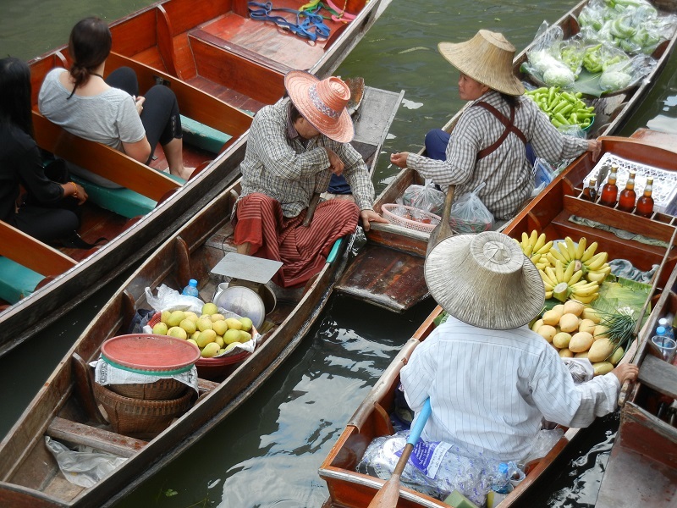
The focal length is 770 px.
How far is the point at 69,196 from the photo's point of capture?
5.15m

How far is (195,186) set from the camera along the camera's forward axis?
17.6 ft

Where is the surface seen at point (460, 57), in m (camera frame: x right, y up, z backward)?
(0.75, 1.21, -4.77)

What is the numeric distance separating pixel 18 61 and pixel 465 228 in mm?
2860

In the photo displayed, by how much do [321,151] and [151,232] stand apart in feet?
4.27

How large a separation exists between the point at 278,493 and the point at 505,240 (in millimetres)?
1984

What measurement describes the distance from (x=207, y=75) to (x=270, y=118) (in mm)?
2709

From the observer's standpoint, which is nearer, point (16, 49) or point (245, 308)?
point (245, 308)

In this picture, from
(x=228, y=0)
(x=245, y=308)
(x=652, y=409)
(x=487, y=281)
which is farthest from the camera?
(x=228, y=0)

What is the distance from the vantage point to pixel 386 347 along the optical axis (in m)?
5.14

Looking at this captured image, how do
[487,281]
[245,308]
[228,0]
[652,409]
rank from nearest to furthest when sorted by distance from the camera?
[487,281] → [652,409] → [245,308] → [228,0]

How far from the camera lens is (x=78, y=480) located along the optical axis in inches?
144

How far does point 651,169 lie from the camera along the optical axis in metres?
5.37

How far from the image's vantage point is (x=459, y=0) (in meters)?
9.55

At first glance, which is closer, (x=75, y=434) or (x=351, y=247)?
(x=75, y=434)

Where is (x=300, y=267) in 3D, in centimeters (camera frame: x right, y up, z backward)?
(-24, -8, -488)

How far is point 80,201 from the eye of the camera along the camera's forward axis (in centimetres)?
521

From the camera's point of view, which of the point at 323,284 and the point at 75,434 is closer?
the point at 75,434

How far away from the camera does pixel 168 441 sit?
150 inches

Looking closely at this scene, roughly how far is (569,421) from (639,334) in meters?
1.11

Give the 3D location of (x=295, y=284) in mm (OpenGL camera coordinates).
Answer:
(-270, -195, -4887)

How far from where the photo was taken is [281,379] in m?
4.83

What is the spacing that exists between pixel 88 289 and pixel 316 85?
1.89 metres
